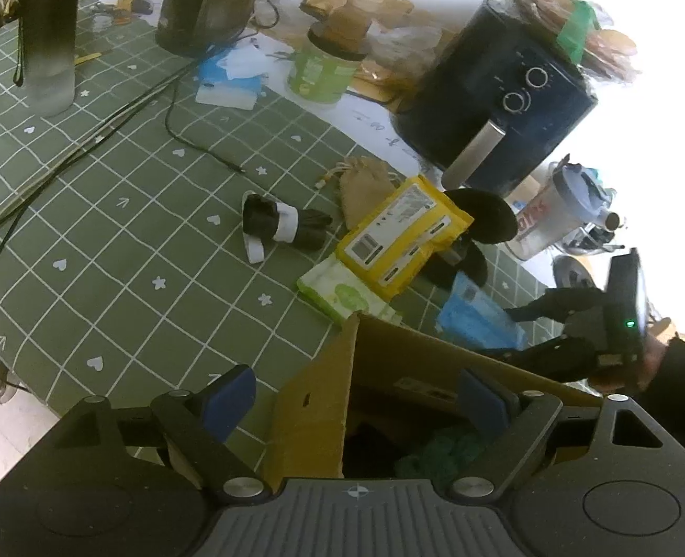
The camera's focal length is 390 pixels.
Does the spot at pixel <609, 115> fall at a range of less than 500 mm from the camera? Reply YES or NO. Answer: NO
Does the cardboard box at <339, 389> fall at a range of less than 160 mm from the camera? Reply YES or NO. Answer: NO
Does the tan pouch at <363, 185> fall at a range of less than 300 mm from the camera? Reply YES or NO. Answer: NO
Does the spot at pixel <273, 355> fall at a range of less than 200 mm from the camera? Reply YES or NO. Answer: NO
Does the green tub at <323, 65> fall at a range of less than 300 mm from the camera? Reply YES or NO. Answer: NO
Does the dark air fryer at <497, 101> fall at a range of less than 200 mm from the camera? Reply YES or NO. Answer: NO
